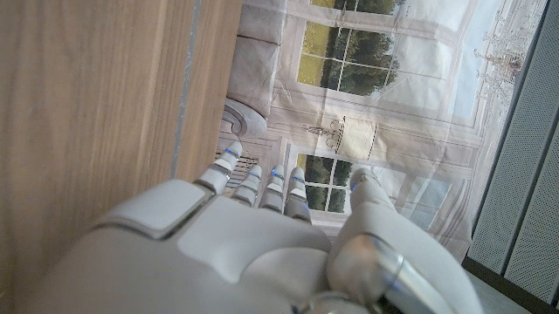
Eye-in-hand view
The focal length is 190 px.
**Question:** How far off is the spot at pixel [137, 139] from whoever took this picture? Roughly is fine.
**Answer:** Approximately 0.21 metres.

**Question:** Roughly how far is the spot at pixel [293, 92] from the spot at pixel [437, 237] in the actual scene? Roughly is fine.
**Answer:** roughly 0.68 metres

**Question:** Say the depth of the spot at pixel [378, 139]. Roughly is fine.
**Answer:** Its depth is about 0.61 metres.

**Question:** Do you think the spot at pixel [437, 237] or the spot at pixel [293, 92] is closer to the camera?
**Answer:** The spot at pixel [293, 92] is nearer the lens.

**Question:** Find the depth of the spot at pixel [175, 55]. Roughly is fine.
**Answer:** The depth is 0.25 metres.

